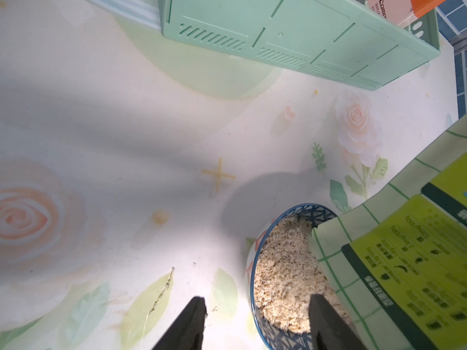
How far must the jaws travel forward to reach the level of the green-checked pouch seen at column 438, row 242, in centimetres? 3.9 cm
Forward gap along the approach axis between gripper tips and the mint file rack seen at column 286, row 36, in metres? 0.168 m
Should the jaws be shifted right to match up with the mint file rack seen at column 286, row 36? yes
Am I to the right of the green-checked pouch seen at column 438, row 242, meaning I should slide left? no
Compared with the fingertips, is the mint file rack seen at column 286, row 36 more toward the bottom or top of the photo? top
